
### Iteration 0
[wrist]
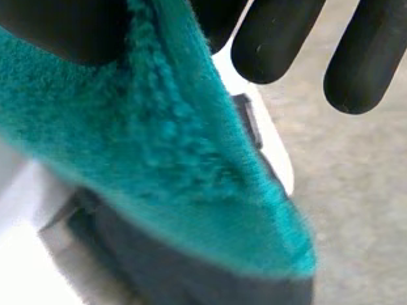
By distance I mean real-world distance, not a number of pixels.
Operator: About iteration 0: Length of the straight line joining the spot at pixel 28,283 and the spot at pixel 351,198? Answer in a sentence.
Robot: The Euclidean distance from the spot at pixel 28,283 to the spot at pixel 351,198 measures 21.5 inches.

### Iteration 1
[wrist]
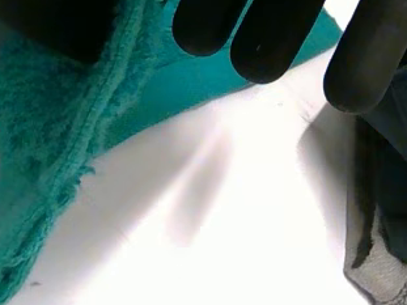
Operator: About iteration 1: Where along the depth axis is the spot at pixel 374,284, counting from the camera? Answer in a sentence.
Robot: From the lens, the spot at pixel 374,284 is about 9.0 inches away.
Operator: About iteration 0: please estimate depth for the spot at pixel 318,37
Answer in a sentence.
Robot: The spot at pixel 318,37 appears at a camera distance of 28.1 inches.

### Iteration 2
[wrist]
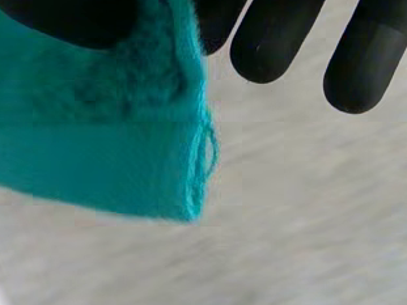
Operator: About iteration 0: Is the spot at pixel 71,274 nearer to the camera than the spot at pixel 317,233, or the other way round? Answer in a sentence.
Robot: Measured from the camera, the closer of the spot at pixel 317,233 and the spot at pixel 71,274 is the spot at pixel 71,274.

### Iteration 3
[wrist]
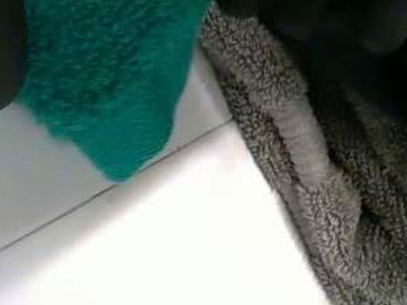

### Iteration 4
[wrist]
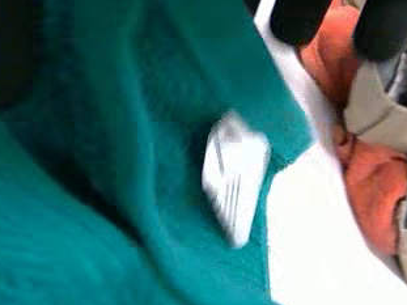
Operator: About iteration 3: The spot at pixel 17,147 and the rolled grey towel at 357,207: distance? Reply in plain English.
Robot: Straight-line distance, the spot at pixel 17,147 to the rolled grey towel at 357,207: 5.4 inches.

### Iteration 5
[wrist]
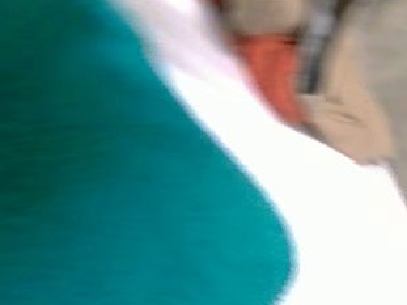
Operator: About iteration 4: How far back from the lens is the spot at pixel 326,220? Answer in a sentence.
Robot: The spot at pixel 326,220 lies at roughly 14.4 inches from the camera.
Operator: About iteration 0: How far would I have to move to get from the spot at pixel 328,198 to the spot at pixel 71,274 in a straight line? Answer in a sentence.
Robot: The distance of the spot at pixel 328,198 from the spot at pixel 71,274 is about 20.1 inches.
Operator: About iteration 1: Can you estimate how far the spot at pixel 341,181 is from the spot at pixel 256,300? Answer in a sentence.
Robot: Measured in 3D, the distance from the spot at pixel 256,300 to the spot at pixel 341,181 is 4.5 inches.
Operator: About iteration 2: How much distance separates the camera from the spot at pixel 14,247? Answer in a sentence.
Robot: The image puts the spot at pixel 14,247 at a depth of 24.5 inches.
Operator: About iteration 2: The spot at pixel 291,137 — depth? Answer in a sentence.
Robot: The spot at pixel 291,137 appears at a camera distance of 24.3 inches.
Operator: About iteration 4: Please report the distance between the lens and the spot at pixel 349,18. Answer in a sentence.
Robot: The spot at pixel 349,18 appears at a camera distance of 17.2 inches.
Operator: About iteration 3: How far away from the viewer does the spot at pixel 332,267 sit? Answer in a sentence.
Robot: The camera is separated from the spot at pixel 332,267 by 8.2 inches.
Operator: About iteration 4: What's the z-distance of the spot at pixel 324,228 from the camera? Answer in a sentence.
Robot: As far as I can tell, the spot at pixel 324,228 is 14.1 inches from the camera.
